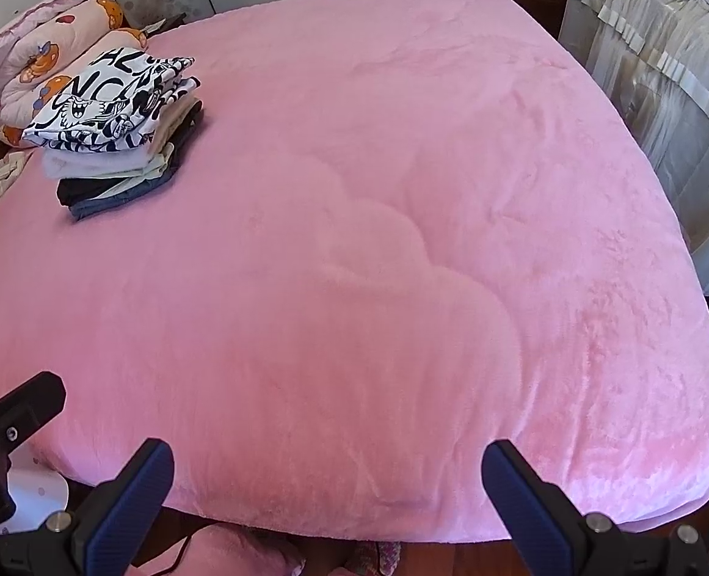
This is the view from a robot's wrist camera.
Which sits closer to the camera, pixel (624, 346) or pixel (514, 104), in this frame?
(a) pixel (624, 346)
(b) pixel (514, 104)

(a) pixel (624, 346)

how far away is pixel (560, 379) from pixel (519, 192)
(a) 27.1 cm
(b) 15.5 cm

(a) 27.1 cm

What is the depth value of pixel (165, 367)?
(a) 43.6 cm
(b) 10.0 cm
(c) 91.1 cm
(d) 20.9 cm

(a) 43.6 cm

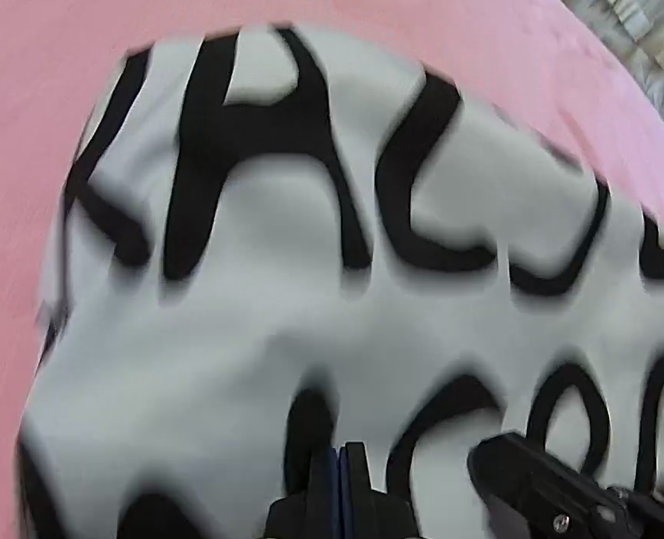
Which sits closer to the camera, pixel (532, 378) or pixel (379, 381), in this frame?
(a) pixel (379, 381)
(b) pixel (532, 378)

(a) pixel (379, 381)

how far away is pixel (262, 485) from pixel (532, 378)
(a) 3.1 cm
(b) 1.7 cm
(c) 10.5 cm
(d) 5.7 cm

(c) 10.5 cm

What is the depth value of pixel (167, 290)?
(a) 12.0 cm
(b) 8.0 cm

(a) 12.0 cm

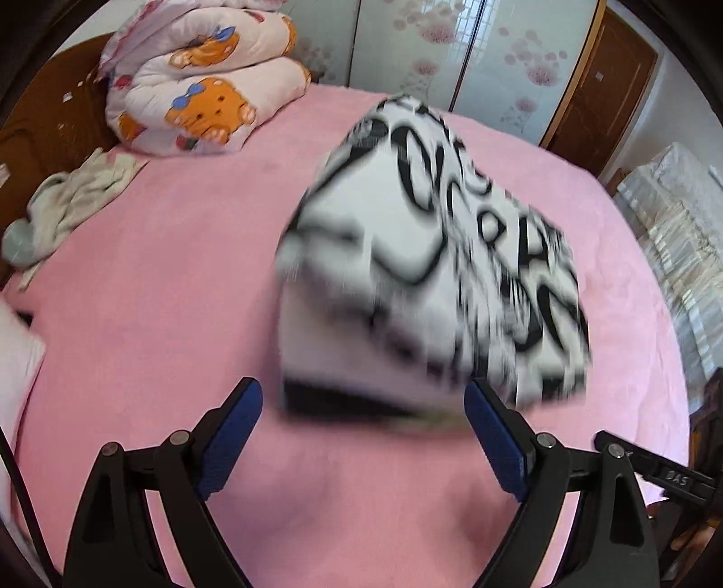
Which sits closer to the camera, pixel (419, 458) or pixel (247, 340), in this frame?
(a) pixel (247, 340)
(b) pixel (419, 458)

(b) pixel (419, 458)

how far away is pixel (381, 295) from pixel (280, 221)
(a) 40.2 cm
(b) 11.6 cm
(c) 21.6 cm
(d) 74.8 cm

(a) 40.2 cm

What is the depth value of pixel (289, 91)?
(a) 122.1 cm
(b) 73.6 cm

(b) 73.6 cm

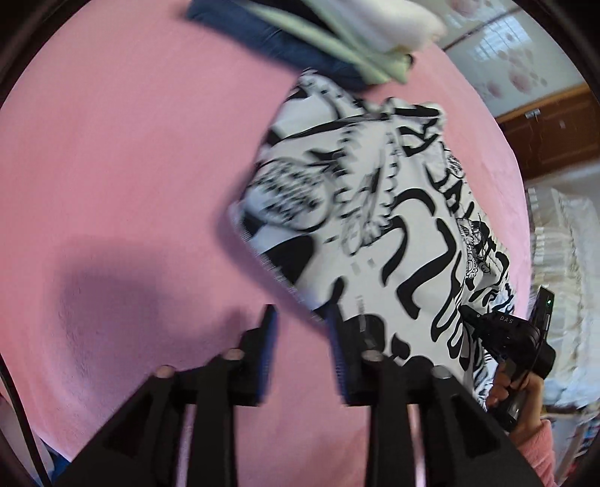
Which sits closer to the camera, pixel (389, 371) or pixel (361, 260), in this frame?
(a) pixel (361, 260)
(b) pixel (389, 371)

(b) pixel (389, 371)

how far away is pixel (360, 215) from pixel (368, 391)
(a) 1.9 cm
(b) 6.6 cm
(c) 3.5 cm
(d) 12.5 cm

(d) 12.5 cm

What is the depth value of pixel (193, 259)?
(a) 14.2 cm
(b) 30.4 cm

(a) 14.2 cm

